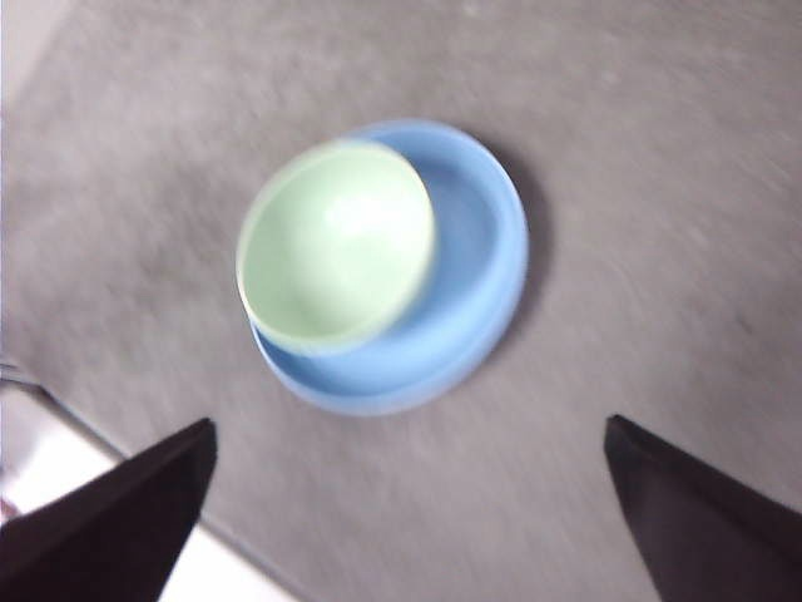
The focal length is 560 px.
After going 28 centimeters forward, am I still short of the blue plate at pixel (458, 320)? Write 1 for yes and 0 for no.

0

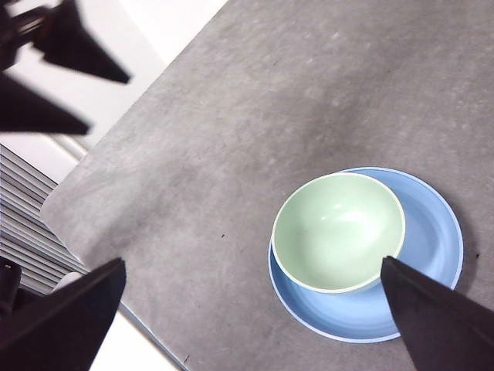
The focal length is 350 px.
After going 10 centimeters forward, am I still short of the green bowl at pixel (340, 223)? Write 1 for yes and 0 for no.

1

